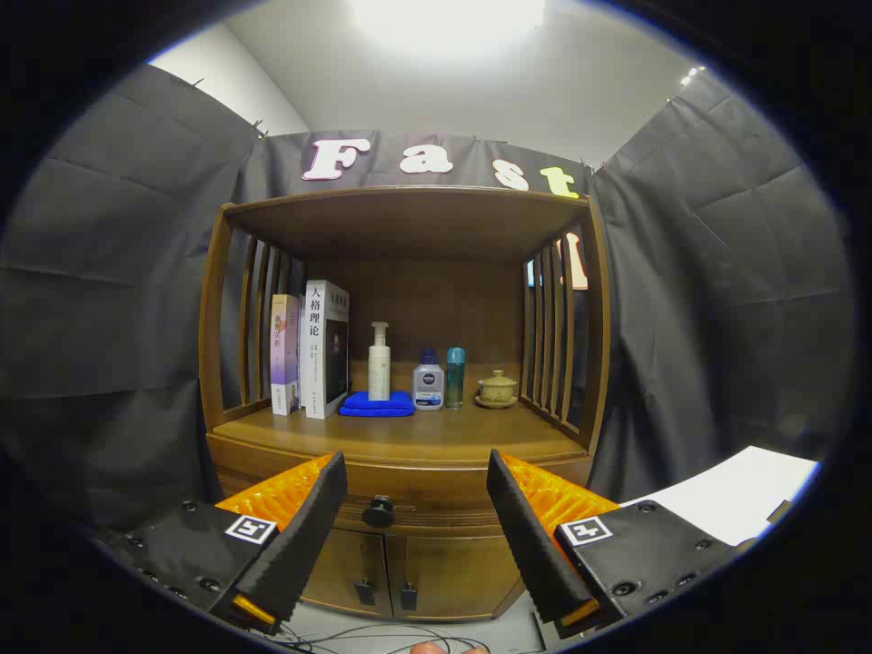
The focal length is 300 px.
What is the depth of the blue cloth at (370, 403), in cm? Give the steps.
True size ≈ 12.1 cm
Edges: (343, 403), (411, 403)
Size in pixels = 411 - 343 = 68 px
Distance from the camera = focal length · true size / size in pixels = 300 · 12.1 / 68 = 53.4 cm
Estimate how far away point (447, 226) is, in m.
0.45
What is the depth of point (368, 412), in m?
0.50
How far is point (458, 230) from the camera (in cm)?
46.8
